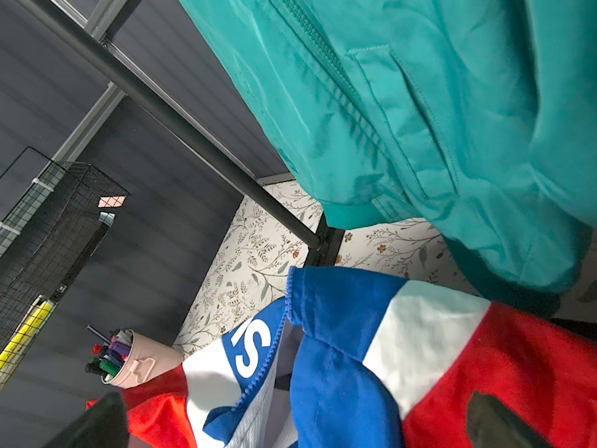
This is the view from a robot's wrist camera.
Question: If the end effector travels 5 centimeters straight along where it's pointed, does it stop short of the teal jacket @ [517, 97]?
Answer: Yes

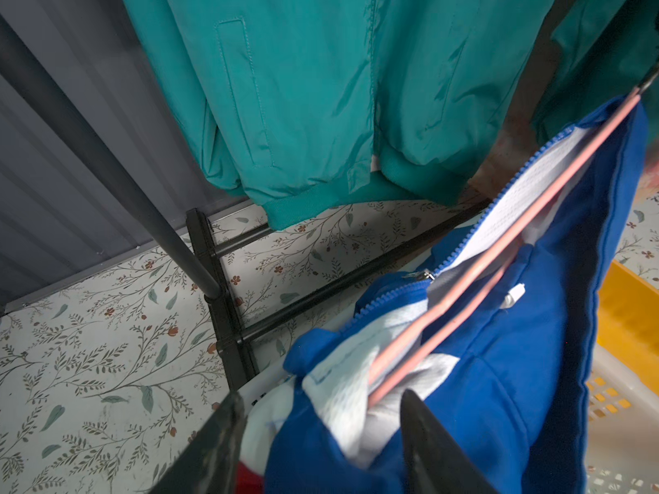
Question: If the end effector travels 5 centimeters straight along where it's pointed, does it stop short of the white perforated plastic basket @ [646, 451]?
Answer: Yes

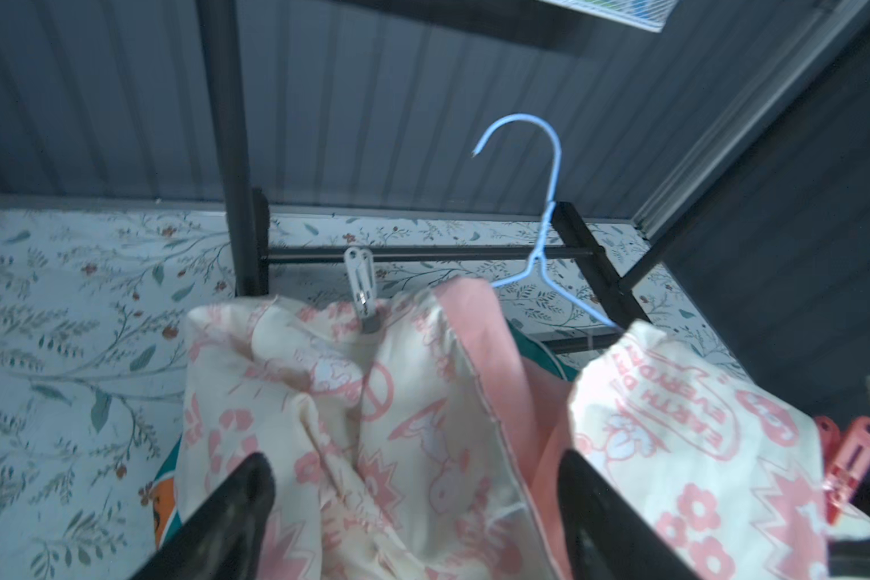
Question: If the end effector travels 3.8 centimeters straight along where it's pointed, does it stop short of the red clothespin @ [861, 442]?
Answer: Yes

